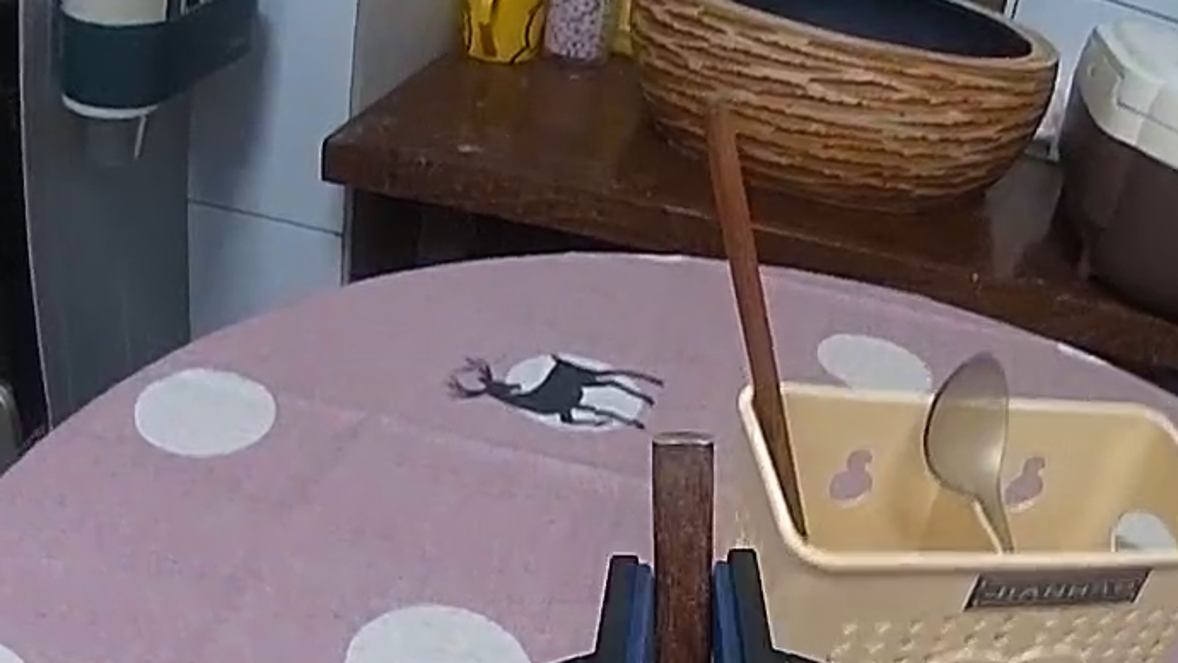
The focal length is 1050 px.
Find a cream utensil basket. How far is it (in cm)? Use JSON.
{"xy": [999, 626], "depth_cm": 24.8}
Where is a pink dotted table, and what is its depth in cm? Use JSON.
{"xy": [274, 539], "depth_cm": 40.2}
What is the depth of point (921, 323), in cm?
67.9
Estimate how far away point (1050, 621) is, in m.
0.251
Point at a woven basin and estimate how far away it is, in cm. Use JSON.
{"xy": [842, 76], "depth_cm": 74.6}
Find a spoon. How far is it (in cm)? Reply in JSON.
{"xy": [967, 446], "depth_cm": 28.2}
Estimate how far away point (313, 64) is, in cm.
82.8
